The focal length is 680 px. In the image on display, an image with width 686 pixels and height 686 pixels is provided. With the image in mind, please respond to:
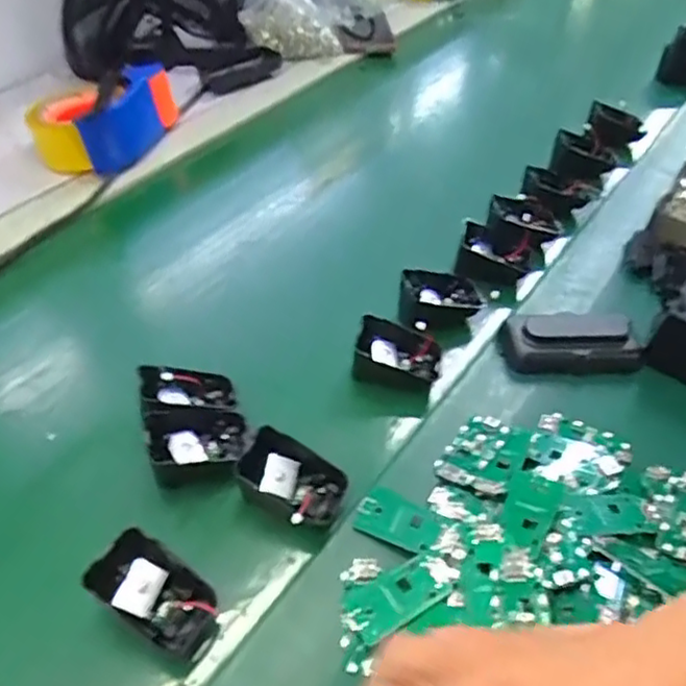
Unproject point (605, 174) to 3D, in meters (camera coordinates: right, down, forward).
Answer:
(0.287, -0.185, 0.745)

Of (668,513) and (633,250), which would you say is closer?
(668,513)

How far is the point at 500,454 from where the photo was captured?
465 millimetres

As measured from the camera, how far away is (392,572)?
401mm

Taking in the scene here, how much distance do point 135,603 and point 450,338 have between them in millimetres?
326

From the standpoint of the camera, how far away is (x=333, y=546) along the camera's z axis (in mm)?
420

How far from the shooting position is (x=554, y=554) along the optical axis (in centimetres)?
40.0

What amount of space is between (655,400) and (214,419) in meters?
0.334

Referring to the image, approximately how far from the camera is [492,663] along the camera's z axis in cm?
26.9

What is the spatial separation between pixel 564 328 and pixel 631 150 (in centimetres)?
40.7

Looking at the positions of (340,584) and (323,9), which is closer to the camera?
(340,584)

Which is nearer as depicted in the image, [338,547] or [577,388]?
[338,547]

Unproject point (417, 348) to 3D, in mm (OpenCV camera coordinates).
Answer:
(58, 4, 530)

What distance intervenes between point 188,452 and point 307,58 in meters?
0.683

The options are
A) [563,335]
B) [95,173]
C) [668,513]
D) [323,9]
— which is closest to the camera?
[668,513]

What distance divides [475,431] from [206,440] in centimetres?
18.8

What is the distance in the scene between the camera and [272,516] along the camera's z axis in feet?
1.470

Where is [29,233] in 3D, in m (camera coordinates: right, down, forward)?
(-0.305, -0.107, 0.661)

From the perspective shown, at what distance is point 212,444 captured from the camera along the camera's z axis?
466 mm

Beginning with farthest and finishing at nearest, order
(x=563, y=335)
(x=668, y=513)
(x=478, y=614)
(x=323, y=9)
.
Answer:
(x=323, y=9)
(x=563, y=335)
(x=668, y=513)
(x=478, y=614)

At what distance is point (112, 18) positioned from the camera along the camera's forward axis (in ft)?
2.812

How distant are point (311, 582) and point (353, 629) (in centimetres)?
3.7

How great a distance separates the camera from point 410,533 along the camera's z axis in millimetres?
422
